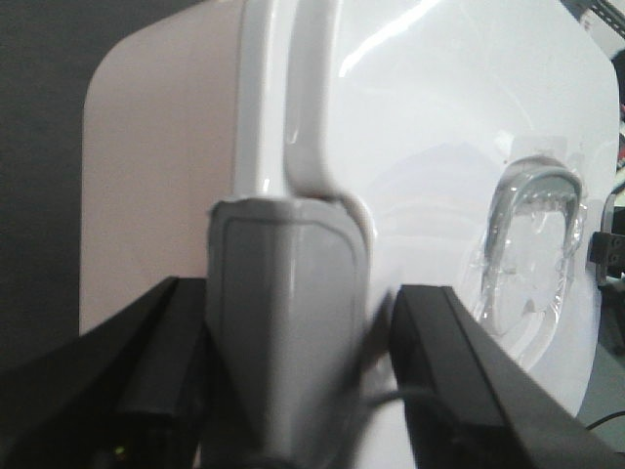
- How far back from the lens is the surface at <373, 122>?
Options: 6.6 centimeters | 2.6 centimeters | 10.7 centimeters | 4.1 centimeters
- 10.7 centimeters
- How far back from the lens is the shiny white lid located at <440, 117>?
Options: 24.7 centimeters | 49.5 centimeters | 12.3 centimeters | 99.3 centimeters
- 12.3 centimeters
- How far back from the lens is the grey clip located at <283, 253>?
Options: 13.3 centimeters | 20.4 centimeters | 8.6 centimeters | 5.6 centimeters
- 8.6 centimeters
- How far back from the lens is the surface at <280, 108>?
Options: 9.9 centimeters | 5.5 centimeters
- 9.9 centimeters
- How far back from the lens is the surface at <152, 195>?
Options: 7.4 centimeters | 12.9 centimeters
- 12.9 centimeters
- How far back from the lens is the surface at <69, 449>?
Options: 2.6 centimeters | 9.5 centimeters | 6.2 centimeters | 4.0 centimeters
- 6.2 centimeters
